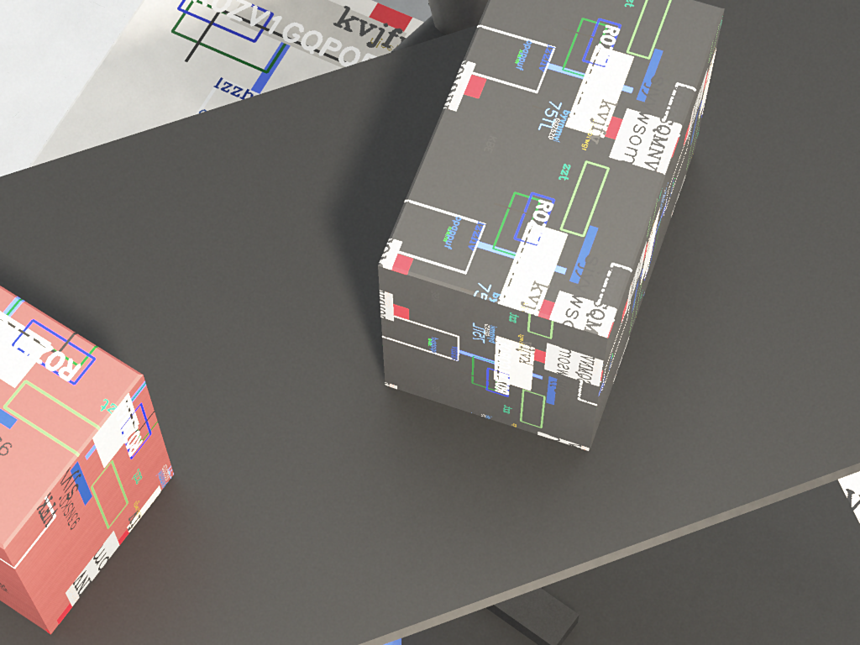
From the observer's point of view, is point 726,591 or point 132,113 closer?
point 726,591

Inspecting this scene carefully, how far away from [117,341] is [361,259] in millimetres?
82

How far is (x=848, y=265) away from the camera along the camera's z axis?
66.0 cm

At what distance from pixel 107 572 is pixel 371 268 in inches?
5.05

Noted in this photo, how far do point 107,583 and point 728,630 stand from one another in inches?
14.69

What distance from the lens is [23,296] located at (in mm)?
657

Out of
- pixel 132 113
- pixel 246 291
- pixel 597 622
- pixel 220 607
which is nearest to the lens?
pixel 220 607

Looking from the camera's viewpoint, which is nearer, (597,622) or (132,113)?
(597,622)

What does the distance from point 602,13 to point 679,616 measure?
37.8cm

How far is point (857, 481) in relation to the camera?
94.5cm

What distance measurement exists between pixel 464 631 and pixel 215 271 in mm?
300

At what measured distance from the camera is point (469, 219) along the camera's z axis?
0.576 meters

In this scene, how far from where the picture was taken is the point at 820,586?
2.997ft

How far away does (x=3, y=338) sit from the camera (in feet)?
1.865

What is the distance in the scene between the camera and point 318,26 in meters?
1.057

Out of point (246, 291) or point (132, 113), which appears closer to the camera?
point (246, 291)

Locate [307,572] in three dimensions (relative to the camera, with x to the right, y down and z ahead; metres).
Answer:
(-0.036, 0.074, 0.615)

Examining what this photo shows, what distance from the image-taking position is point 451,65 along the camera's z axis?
2.279 ft

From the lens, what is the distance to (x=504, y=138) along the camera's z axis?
1.927ft

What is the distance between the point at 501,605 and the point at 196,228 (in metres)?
0.297

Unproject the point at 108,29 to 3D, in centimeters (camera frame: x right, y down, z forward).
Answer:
(-32.9, -30.0, 211.7)

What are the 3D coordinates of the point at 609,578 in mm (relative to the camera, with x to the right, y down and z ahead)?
(79, 113, 916)

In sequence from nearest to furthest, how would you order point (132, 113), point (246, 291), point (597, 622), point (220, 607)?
1. point (220, 607)
2. point (246, 291)
3. point (597, 622)
4. point (132, 113)
